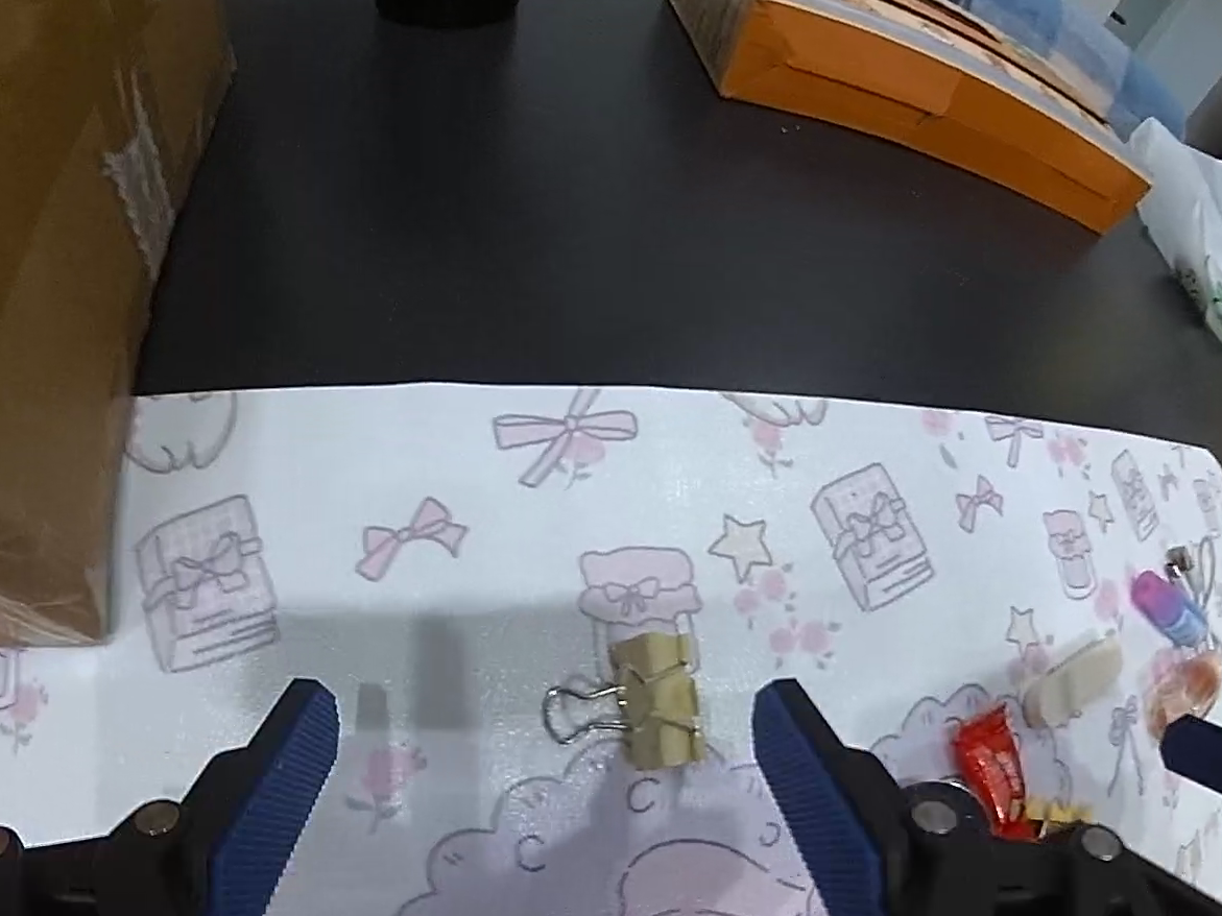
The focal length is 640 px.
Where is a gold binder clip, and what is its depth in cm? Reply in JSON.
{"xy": [654, 689], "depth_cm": 15.0}
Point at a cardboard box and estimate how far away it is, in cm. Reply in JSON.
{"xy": [805, 29], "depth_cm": 21.3}
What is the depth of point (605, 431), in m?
0.179
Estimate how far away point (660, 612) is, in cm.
16.2
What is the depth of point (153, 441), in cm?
16.0
